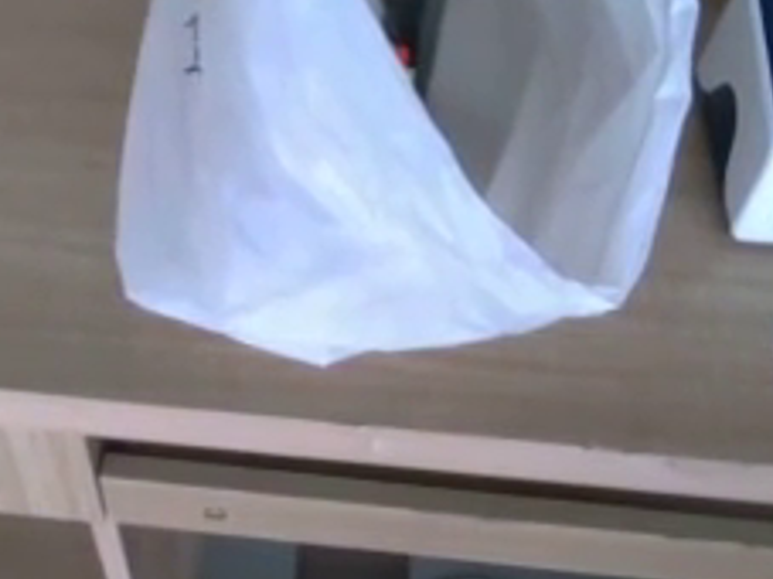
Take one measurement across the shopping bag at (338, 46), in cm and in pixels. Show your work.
True span ≈ 20.7 cm
Edges: (144, 27), (690, 81)
Span in the image = sqrt((690 - 144)^2 + (81 - 27)^2) = 549 px
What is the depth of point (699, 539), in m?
0.502
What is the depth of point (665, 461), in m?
0.420
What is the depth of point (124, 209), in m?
0.420
